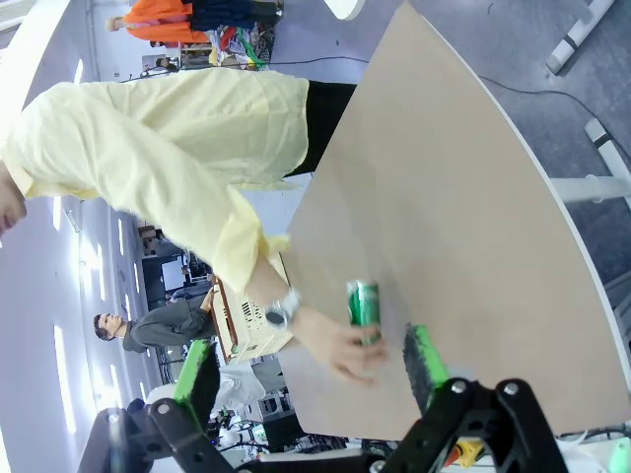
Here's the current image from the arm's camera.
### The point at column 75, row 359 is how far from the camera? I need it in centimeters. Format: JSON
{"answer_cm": 300.0}

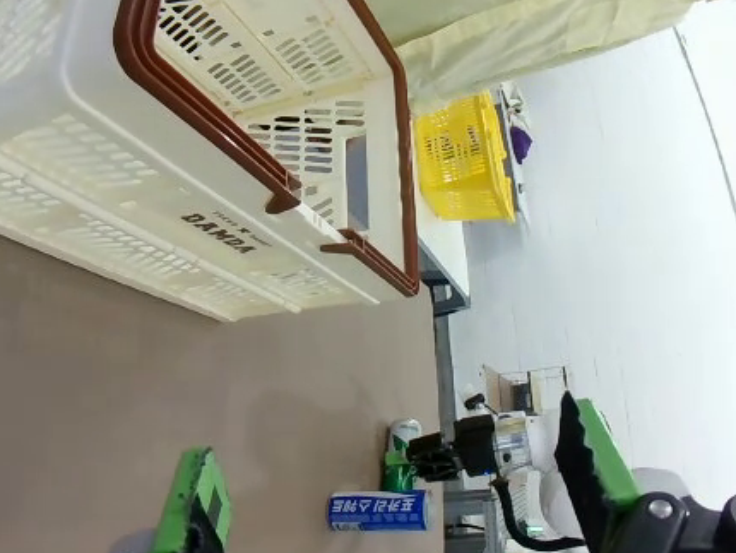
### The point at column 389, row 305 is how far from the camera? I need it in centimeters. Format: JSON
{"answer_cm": 111.8}

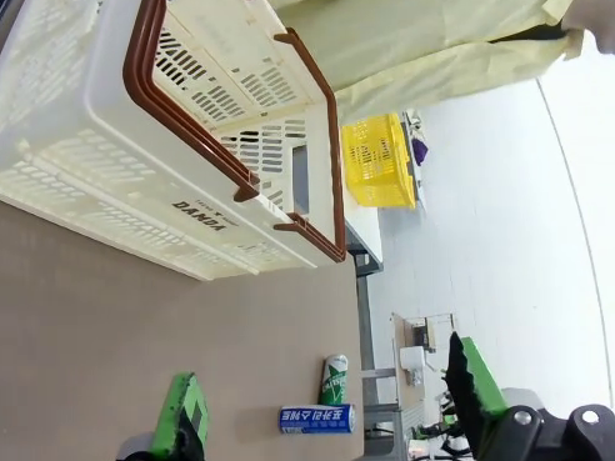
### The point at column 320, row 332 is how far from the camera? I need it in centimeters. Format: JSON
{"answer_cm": 101.8}

